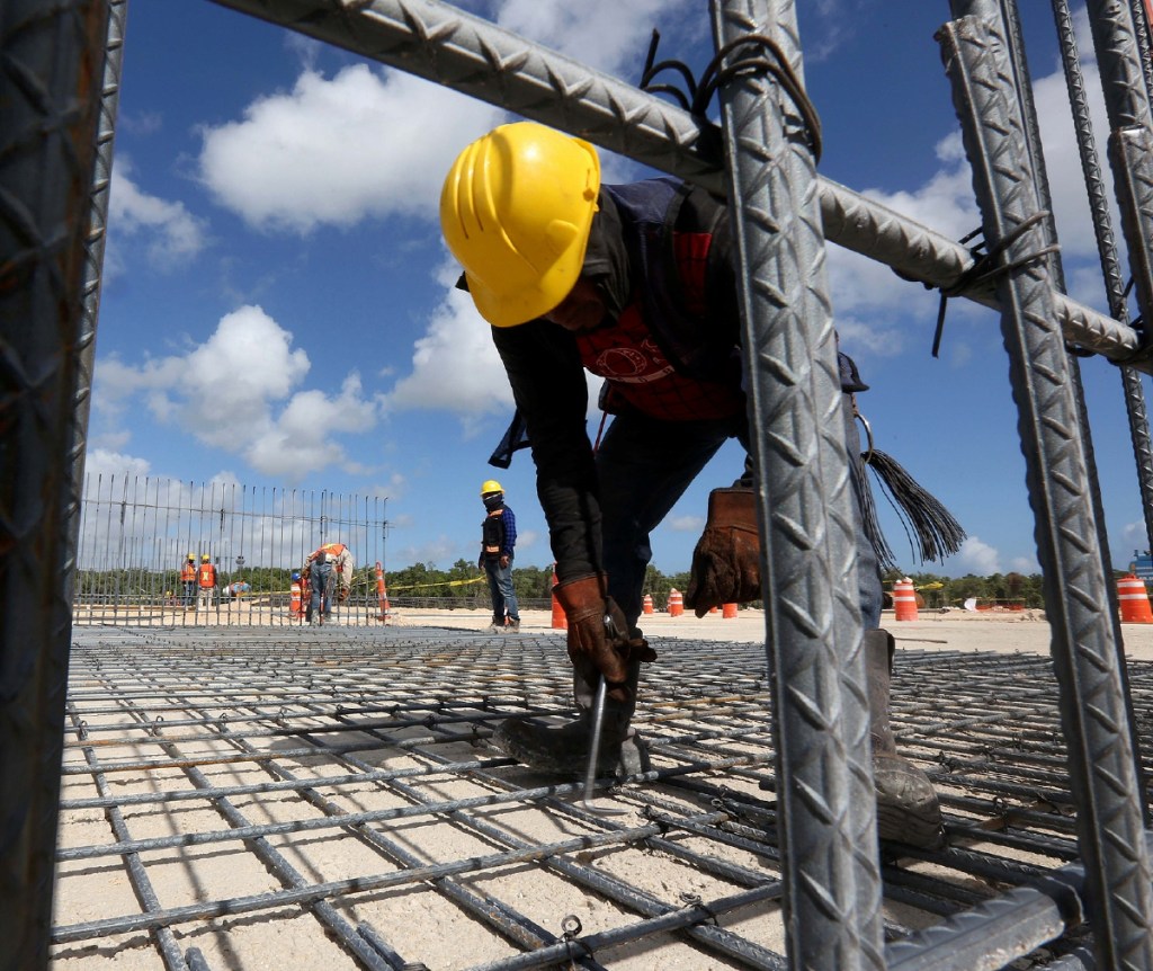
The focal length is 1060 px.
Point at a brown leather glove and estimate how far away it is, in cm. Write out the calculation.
Position in the image: (599, 634)
Opposite edges: (574, 580), (628, 700)
Span in pixels = √((628 − 574)² + (700 − 580)²) = 132 px
True span ≈ 19.9 cm
Depth = focal length × true span / span in pixels = 1060 × 19.9 / 132 = 159.8 cm
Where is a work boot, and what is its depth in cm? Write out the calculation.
Position in the image: (891, 768)
Opposite edges: (867, 632), (915, 844)
Span in pixels = √((915 − 867)² + (844 − 632)²) = 217 px
True span ≈ 26.8 cm
Depth = focal length × true span / span in pixels = 1060 × 26.8 / 217 = 130.9 cm
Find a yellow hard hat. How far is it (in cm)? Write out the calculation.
Position in the image: (521, 219)
Opposite edges: (502, 327), (535, 124)
Span in pixels = √((535 − 502)² + (327 − 124)²) = 206 px
True span ≈ 27.7 cm
Depth = focal length × true span / span in pixels = 1060 × 27.7 / 206 = 142.5 cm
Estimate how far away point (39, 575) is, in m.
0.585
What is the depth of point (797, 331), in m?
0.796
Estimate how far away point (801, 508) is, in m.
0.788
